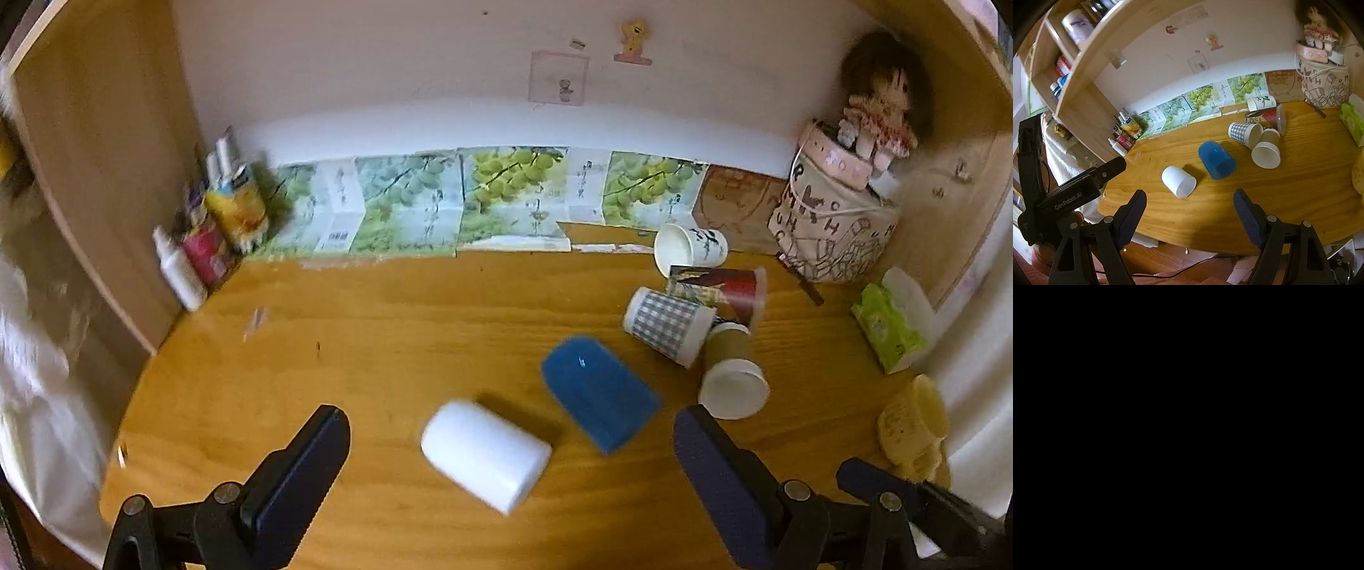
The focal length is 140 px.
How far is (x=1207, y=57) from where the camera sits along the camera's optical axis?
1.335 feet

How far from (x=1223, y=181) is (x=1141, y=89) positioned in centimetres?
55.8

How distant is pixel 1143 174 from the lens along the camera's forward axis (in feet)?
1.672

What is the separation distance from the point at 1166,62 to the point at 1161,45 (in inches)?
3.15

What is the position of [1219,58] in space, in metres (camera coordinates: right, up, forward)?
(0.108, 0.355, 0.399)

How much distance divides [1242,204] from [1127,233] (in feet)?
0.288

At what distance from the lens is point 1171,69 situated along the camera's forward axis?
47.1 centimetres

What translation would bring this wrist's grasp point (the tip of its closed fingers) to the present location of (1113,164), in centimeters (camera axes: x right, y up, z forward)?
(-8.8, 2.6, 0.6)

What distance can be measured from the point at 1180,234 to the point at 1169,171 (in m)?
0.172

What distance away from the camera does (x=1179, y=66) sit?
458 millimetres

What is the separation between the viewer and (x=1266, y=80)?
1.352 feet

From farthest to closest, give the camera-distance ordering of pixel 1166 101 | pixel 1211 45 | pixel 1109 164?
pixel 1166 101, pixel 1211 45, pixel 1109 164

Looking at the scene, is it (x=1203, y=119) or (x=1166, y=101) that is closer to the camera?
(x=1203, y=119)

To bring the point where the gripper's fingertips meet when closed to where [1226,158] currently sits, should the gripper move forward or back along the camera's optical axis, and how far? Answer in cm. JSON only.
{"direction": "forward", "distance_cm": 17.6}

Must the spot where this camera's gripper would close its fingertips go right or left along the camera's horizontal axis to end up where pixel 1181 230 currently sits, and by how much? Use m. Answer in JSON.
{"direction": "left", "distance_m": 0.023}

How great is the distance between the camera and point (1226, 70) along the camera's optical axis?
0.432 m

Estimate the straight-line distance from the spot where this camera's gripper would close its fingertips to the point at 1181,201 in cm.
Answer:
24.6

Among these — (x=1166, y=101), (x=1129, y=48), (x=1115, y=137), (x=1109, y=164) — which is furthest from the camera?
(x=1115, y=137)

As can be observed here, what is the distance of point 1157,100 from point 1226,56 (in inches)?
15.02

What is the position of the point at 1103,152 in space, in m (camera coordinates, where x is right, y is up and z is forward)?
(-0.463, 0.013, 0.612)

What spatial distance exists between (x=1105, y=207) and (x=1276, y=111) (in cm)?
74.6

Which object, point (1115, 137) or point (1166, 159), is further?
point (1115, 137)

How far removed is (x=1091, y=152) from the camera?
600mm

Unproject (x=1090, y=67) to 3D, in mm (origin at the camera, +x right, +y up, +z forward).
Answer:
(-490, 429, 417)

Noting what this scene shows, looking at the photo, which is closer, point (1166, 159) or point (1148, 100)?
point (1166, 159)

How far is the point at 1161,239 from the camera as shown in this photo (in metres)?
0.305

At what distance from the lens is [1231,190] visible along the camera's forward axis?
1.013 ft
